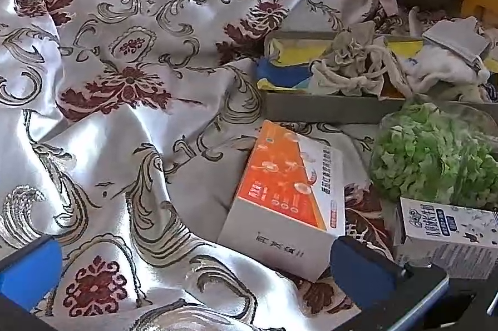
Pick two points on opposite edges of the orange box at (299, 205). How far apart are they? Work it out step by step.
Actual span ≈ 7.6 cm
Opposite edges: (239, 181), (343, 223)
Apparent span = √((343 − 239)² + (223 − 181)²) = 112 px
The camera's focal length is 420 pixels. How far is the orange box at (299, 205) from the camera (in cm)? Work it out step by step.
Depth = focal length × actual span ÷ apparent span = 420 × 7.6 ÷ 112 = 28.5 cm
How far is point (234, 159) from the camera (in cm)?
35.7
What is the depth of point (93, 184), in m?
0.307
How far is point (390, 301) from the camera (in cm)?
7.6
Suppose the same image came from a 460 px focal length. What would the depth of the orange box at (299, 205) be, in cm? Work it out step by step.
Depth = focal length × actual span ÷ apparent span = 460 × 7.6 ÷ 112 = 31.2 cm
